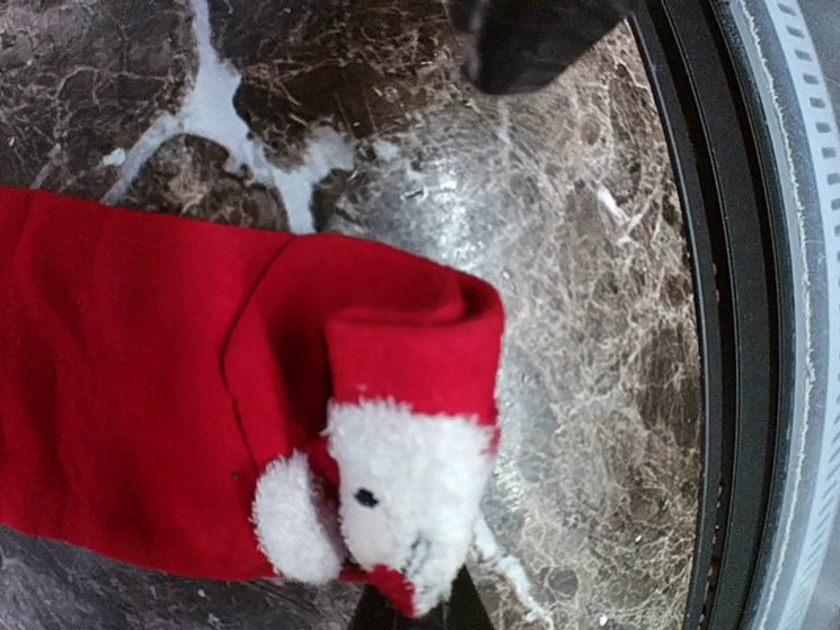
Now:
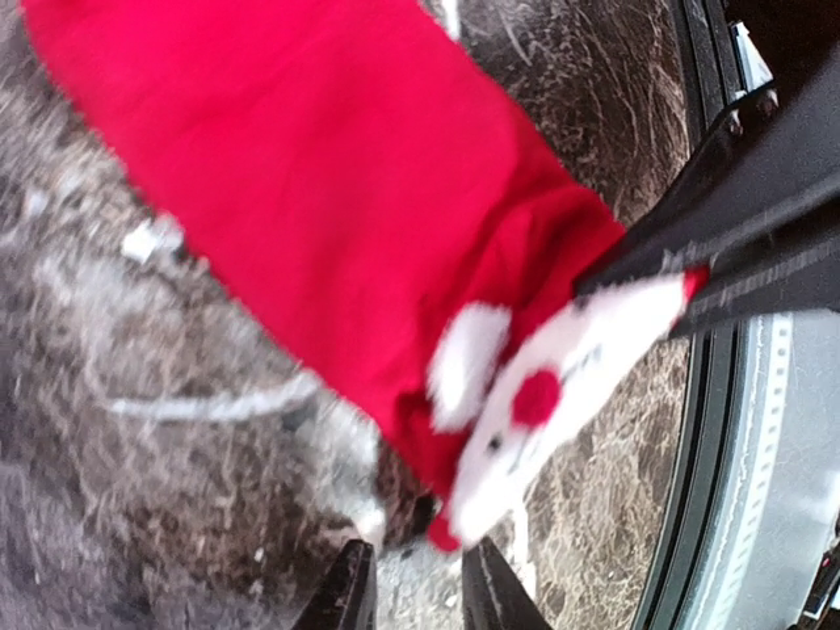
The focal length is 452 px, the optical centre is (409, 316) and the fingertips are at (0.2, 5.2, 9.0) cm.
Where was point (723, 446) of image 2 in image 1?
[778, 347]
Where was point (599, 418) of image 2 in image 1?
[553, 382]
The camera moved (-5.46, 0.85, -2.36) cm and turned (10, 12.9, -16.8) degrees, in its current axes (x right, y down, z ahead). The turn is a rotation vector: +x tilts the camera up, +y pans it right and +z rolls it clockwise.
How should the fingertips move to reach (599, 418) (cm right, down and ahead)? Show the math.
Same point in image 1: (553, 382)
Lens distortion: large, but it mostly cancels out here
With the camera's turn undone = (553, 382) rotated by (-10, -12.9, 16.8) degrees = (415, 485)
Shift in x = 415 - 599 = -184 px
Pixels from centre = 415 - 409 = 6 px
Depth = (focal length · move right - pixels from centre · move ahead) / shift = (452 · (-5.46) - 6 · (-2.36)) / (-184) = (-2467.92 - (-14.16)) / (-184) = -2453.76 / (-184) = 13.3 cm
Right of the camera ≈ 6.1 cm
Down from the camera ≈ 3.2 cm
From the fingertips = (right, down, depth) - fingertips = (6.1, 3.2, 13.3) - (0.2, 5.2, 9.0) = (5.9, -2.0, 4.3) cm
Between the fingers? no
